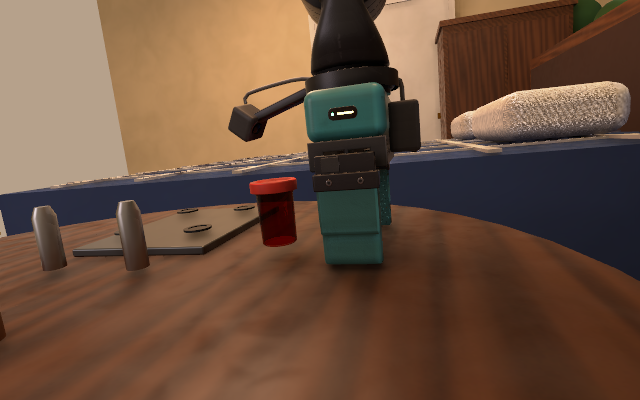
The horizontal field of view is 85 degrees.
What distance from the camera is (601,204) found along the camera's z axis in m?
0.742

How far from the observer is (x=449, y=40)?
2621mm

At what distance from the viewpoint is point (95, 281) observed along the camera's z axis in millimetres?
256

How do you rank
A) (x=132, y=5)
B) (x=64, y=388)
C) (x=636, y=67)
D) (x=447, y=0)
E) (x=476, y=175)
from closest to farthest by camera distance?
(x=64, y=388), (x=476, y=175), (x=636, y=67), (x=447, y=0), (x=132, y=5)

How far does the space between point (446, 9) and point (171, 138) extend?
3102mm

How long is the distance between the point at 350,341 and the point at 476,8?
3.651 meters

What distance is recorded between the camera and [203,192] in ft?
3.174

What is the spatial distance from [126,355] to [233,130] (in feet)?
0.660

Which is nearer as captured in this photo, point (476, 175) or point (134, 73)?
point (476, 175)

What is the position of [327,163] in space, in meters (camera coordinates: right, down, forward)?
(0.005, -0.023, 0.220)

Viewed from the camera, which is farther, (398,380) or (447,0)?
(447,0)

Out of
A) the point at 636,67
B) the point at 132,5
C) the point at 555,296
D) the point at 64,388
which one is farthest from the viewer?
the point at 132,5

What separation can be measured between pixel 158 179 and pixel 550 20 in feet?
9.059

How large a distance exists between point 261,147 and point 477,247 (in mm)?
3652

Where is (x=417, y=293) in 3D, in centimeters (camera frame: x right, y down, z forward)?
(5.1, 4.9, 18.5)

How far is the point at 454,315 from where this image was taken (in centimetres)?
16.0

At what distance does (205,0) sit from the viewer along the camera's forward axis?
363.9 centimetres

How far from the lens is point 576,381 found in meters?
0.112

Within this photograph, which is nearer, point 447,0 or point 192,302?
point 192,302

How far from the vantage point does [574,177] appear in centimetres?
74.5

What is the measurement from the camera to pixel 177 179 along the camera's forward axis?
1034 mm

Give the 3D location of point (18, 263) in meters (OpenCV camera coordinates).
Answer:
(-0.281, 0.059, 0.328)

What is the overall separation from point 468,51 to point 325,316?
114.44 inches
